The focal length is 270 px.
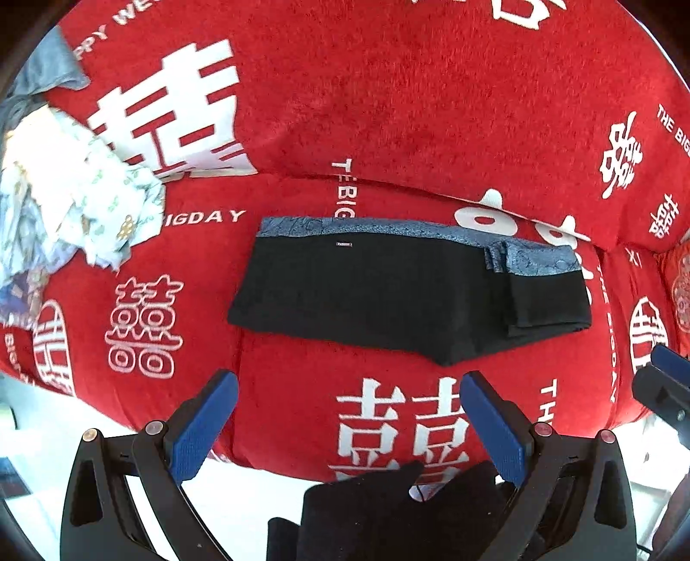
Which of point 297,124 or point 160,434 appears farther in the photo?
point 297,124

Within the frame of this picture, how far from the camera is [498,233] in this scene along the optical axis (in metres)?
0.419

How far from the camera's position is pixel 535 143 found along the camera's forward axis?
29.3 centimetres

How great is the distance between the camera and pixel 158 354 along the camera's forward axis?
344 mm

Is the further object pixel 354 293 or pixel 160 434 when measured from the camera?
pixel 354 293

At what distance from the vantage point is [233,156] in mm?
405

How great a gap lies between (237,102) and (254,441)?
0.519 m

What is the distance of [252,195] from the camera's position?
17.63 inches

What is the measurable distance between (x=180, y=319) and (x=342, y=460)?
0.326 meters

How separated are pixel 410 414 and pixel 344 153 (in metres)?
0.398

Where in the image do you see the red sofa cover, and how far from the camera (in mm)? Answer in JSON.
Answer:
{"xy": [388, 86], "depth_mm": 266}

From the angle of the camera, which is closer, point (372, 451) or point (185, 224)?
point (372, 451)

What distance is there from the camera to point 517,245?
0.359 metres

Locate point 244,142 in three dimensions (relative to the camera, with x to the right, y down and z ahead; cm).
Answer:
(-16.9, -25.0, 36.6)

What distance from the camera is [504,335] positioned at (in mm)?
329

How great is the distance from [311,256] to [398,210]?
172 millimetres

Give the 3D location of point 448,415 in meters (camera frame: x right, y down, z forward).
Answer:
(0.144, 0.171, 0.329)

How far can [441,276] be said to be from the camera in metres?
0.362
